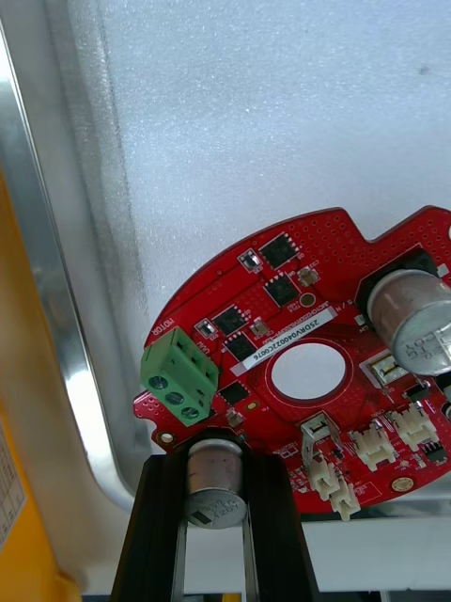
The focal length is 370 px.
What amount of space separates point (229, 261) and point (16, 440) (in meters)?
0.158

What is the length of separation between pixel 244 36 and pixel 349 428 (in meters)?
0.117

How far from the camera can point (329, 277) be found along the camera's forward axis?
86 mm

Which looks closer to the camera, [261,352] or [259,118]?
[261,352]

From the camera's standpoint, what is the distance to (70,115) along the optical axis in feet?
0.368

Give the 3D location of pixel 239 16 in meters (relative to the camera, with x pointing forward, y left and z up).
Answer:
(0.106, -0.007, 0.080)

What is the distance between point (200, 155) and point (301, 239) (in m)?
0.056

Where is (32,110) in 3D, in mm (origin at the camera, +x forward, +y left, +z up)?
(95, 48, 47)

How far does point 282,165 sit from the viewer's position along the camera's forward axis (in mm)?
122

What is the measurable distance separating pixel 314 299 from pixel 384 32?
84mm

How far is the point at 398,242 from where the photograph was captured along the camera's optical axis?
0.268 ft

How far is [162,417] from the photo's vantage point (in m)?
0.100

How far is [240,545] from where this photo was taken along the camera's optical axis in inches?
8.34

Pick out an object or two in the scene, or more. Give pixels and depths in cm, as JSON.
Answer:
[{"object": "metal tray", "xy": [56, 309], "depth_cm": 11.5}, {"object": "round red circuit board", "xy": [282, 282], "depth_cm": 8.7}]

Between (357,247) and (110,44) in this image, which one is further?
(110,44)

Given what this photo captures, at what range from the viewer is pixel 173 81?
0.113 m

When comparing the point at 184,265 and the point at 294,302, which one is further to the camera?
the point at 184,265

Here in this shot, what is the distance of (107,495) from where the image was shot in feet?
0.492
